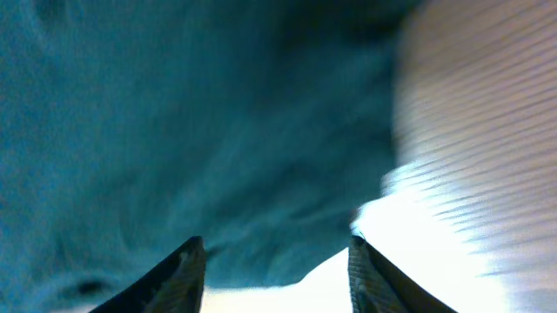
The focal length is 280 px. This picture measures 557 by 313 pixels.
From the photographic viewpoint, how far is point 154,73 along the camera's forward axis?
6.43 inches

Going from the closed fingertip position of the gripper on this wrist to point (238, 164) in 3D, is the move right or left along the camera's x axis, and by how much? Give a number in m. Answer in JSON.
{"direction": "left", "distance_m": 0.023}

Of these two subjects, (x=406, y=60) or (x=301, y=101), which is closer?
(x=406, y=60)

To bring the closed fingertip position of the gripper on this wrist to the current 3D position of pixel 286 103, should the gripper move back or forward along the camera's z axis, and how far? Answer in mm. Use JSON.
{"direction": "forward", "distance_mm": 57}

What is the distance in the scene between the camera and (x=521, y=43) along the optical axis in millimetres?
114

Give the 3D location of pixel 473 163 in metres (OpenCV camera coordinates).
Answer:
(0.097, 0.004, 0.138)

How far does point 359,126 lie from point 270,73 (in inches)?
2.11

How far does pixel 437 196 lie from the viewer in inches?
5.90

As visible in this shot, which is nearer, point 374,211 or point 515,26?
point 515,26

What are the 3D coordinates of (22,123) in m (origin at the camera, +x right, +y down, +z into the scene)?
(-0.179, -0.022, 0.198)

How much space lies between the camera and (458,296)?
0.567ft

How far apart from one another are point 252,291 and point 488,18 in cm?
22.0

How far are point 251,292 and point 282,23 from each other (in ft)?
0.631

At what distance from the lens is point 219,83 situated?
0.157m

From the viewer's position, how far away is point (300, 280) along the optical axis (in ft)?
0.661

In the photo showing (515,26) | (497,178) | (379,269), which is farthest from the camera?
(497,178)

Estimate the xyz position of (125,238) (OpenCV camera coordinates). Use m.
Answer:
(-0.123, 0.068, 0.230)

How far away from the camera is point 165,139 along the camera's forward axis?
7.13 inches

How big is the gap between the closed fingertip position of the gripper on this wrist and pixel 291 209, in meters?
0.082

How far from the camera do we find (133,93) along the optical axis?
0.172 metres

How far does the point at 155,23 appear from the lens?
149 millimetres

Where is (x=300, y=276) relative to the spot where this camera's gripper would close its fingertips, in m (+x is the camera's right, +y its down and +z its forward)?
(0.018, 0.052, 0.106)

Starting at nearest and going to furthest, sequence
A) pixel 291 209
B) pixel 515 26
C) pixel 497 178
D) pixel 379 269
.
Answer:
pixel 379 269, pixel 515 26, pixel 497 178, pixel 291 209

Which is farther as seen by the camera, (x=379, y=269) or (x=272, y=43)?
(x=272, y=43)

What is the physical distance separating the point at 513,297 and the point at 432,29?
0.161m

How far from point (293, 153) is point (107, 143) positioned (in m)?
0.129

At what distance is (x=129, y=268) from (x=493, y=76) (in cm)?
28.7
